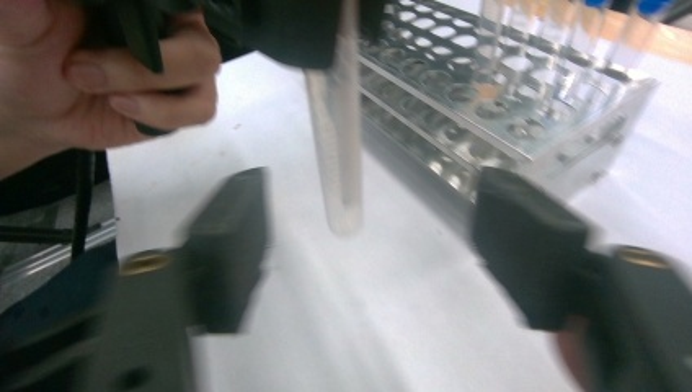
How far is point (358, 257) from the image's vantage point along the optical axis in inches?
9.33

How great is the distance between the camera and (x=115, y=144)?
18.9cm

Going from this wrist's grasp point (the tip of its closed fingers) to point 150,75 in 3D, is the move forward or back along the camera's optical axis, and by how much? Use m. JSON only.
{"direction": "forward", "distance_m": 0.038}

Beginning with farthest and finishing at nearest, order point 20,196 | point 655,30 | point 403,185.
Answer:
point 20,196
point 655,30
point 403,185

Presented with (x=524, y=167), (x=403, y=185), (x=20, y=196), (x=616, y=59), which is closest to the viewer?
(x=524, y=167)

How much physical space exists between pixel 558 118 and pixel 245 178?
17.1 centimetres

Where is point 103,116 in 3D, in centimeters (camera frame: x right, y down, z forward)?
(-12.1, -4.0, 17.7)

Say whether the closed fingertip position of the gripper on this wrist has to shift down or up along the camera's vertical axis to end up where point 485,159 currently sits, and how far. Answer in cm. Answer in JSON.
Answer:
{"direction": "up", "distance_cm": 2.8}

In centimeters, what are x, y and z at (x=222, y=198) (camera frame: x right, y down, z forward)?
(-2.9, 0.1, 8.4)

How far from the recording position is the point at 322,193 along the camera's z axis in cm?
28.1

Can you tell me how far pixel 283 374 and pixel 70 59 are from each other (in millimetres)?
181

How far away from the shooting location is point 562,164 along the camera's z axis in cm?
19.7

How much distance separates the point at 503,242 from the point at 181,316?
70mm

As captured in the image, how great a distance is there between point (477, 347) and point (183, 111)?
0.191m

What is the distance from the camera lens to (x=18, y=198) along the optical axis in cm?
123.0

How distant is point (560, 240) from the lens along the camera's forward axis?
68mm

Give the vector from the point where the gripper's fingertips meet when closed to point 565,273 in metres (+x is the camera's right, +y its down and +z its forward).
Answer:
(0.035, 0.009, -0.042)

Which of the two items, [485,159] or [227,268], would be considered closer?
[227,268]

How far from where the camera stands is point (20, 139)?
6.98 inches

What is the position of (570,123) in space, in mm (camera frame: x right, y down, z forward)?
(117, -38, 183)

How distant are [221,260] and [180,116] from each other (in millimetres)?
123

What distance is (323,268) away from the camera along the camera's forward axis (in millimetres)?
236

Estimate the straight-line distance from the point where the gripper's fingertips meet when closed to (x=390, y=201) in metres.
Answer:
0.154

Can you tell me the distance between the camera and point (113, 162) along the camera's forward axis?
13.96 inches

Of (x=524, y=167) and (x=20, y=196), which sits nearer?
(x=524, y=167)

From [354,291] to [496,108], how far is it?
13.6 centimetres
